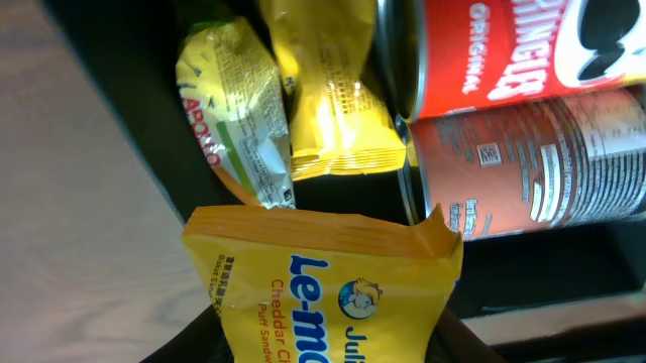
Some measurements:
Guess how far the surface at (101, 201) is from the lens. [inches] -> I'd estimate 8.2 inches.
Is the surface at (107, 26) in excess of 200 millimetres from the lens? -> No.
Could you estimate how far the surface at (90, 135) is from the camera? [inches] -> It's roughly 7.1 inches from the lens.
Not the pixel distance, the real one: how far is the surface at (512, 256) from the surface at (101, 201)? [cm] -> The distance is about 25.1 centimetres.
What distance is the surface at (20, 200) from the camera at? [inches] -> Its depth is about 8.0 inches.
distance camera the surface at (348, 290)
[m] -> Roughly 0.065 metres.
